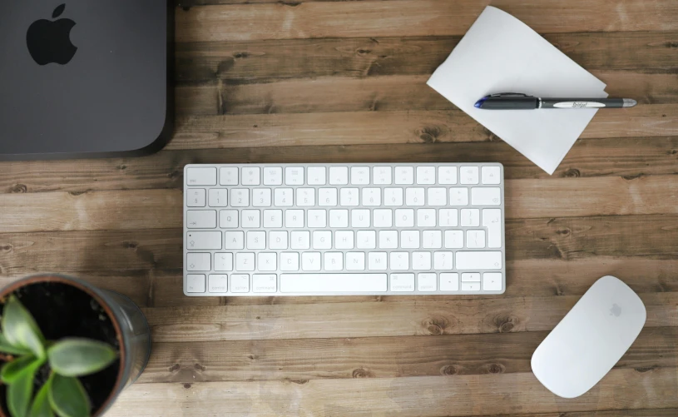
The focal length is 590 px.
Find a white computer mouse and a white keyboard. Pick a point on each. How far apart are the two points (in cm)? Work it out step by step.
White computer mouse: pixel (590, 339), depth ≈ 50.7 cm
White keyboard: pixel (343, 230), depth ≈ 51.0 cm
Difference across the image ≈ 23.3 cm
Depth difference = 51.0 - 50.7 = 0.3 cm
Distance = sqrt(difference across the image^2 + depth difference^2) = sqrt(23.3^2 + 0.3^2) = 23.3 cm
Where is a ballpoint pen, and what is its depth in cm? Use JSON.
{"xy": [546, 102], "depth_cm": 51.8}
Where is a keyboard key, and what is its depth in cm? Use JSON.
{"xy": [333, 283], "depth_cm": 50.8}
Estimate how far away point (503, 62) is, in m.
0.53
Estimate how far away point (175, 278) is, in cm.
52.1
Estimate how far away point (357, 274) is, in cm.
51.0
